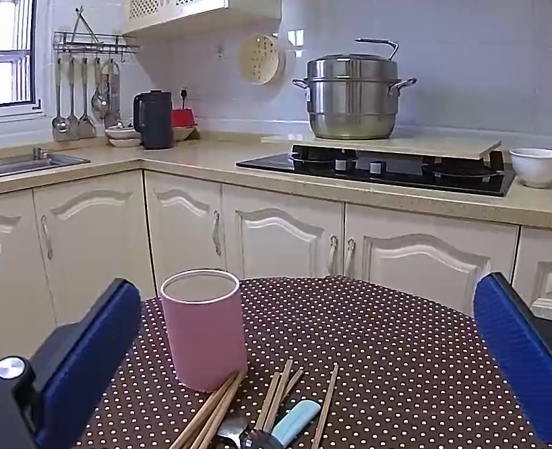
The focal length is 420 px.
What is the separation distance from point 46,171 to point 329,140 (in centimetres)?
90.4

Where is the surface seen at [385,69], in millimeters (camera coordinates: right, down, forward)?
(311, -435, 1095)

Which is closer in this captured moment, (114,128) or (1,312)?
(1,312)

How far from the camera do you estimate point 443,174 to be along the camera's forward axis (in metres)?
1.03

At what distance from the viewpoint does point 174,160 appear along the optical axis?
138.4cm

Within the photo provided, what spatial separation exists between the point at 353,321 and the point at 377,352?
0.256 ft

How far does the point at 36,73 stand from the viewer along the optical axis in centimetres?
158.7

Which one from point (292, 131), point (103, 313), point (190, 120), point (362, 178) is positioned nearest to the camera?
point (103, 313)

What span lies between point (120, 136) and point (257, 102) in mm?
641

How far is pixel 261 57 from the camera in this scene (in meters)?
1.67

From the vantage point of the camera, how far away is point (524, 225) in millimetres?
719

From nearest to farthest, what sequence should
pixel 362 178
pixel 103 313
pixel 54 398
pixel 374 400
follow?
1. pixel 54 398
2. pixel 103 313
3. pixel 374 400
4. pixel 362 178

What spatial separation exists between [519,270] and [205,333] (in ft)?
2.18

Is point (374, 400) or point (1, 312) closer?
point (374, 400)

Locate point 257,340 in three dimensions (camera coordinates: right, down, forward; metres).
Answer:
(-0.024, 0.145, 0.506)

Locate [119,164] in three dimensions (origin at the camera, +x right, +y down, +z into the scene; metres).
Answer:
(-0.547, -0.194, 1.373)

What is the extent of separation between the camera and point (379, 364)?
1.460ft

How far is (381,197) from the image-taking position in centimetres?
89.9

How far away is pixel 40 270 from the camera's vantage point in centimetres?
118.3

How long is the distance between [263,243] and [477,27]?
971mm

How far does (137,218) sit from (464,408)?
4.340 feet

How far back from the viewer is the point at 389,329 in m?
0.52
